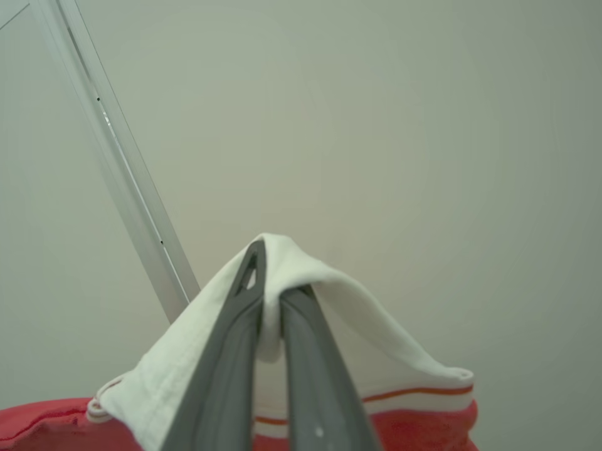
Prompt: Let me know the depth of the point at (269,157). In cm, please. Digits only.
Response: 44.5

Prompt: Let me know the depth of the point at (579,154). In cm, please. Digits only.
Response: 39.9

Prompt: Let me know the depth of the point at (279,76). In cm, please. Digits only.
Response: 42.6

